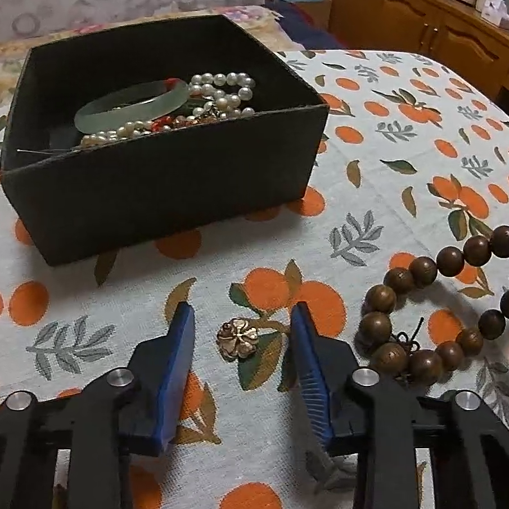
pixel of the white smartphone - no white smartphone in view
pixel of the orange-print cloth - (x=109, y=333)
breadth of the little gold flower brooch - 0.015 meters
